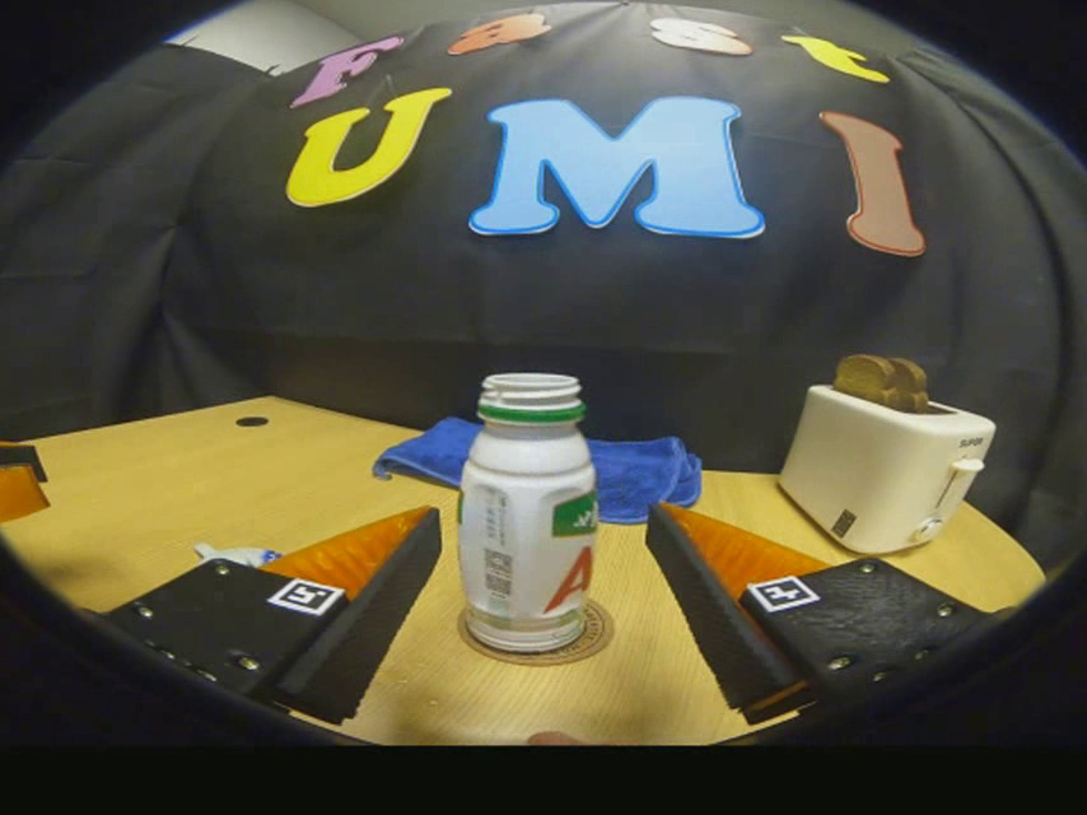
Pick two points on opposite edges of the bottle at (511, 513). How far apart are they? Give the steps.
Real size ≈ 5.8 cm
Edges: (460, 513), (598, 513)
Apparent size = 598 - 460 = 138 px
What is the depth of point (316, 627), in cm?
6.2
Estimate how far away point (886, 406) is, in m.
0.245
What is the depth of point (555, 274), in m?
0.482
